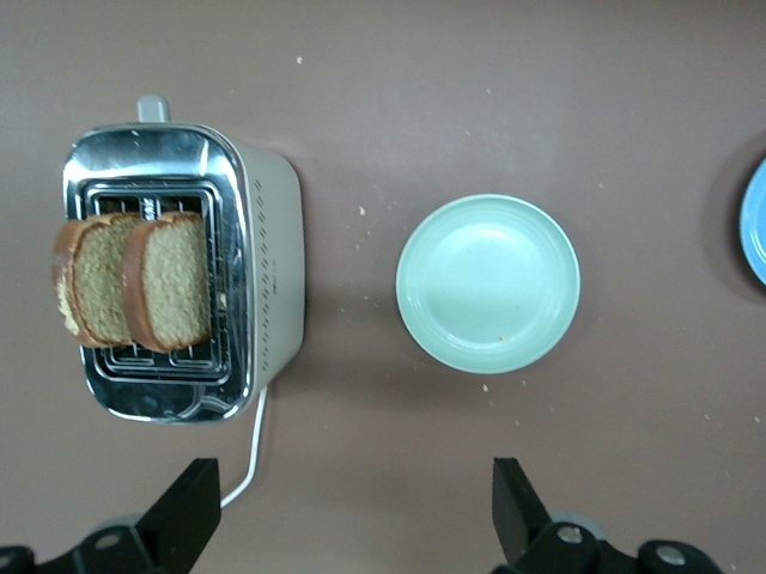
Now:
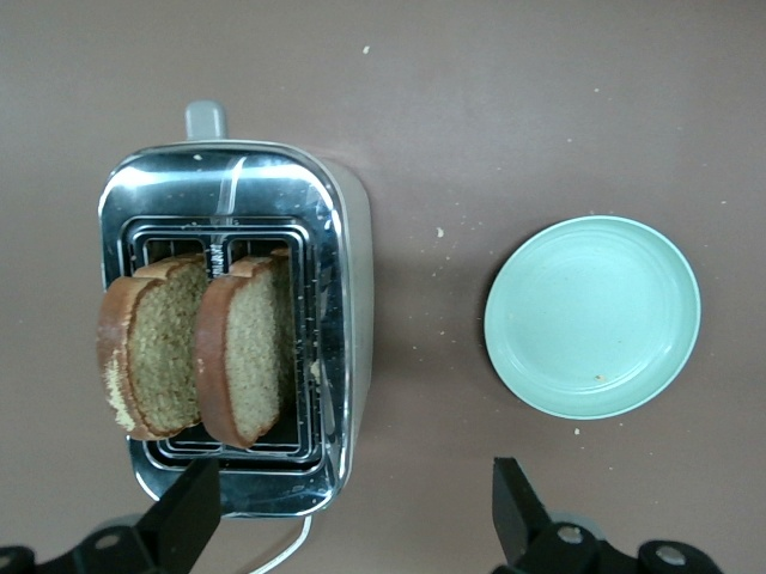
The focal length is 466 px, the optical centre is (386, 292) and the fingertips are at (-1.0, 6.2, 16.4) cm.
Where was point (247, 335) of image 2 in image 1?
[166, 265]
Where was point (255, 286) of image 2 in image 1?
[175, 229]
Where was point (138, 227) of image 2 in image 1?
[92, 187]
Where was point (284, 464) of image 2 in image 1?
[200, 377]
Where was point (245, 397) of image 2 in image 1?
[163, 312]
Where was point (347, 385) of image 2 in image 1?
[249, 312]
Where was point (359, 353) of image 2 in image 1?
[271, 294]
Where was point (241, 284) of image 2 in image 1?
[160, 224]
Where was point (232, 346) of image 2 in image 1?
[150, 268]
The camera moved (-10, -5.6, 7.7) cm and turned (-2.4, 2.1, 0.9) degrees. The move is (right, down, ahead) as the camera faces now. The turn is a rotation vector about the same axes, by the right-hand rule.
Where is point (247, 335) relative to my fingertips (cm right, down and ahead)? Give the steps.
In image 1: (166, 265)
Lens distortion: small
Without the rotation = (166, 265) rotated by (2.4, -2.1, -0.9) degrees = (143, 248)
Disparity in x = 143 - 247 = -104 px
Pixels from centre = 143 - 386 = -243 px
Depth = (focal length * move right - pixels from centre * move ahead) / disparity = (466 * (-10) - (-243) * 7.7) / (-104) = (-4660 - (-1871.1)) / (-104) = -2788.9 / (-104) = 26.8 cm
Right of the camera = (x - centre x) * depth / focal length = (247 - 386) * 26.8 / 466 = -8.0 cm
Down from the camera = (y - centre y) * depth / focal length = (335 - 292) * 26.8 / 466 = 2.5 cm
From the fingertips = (right, down, depth) - fingertips = (-8.0, 2.5, 26.8) - (-1.0, 6.2, 16.4) = (-7.0, -3.7, 10.4) cm
Between the fingers? no
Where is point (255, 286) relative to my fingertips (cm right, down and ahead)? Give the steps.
In image 1: (175, 229)
Lens distortion: small
Without the rotation = (175, 229) rotated by (2.4, -2.1, -0.9) degrees = (151, 211)
Disparity in x = 151 - 255 = -104 px
Pixels from centre = 151 - 386 = -235 px
Depth = (focal length * move right - pixels from centre * move ahead) / disparity = (466 * (-10) - (-235) * 7.7) / (-104) = (-4660 - (-1809.5)) / (-104) = -2850.5 / (-104) = 27.4 cm
Right of the camera = (x - centre x) * depth / focal length = (255 - 386) * 27.4 / 466 = -7.7 cm
Down from the camera = (y - centre y) * depth / focal length = (286 - 292) * 27.4 / 466 = -0.4 cm
From the fingertips = (right, down, depth) - fingertips = (-7.7, -0.4, 27.4) - (-1.0, 6.2, 16.4) = (-6.7, -6.6, 11.0) cm
Between the fingers? no
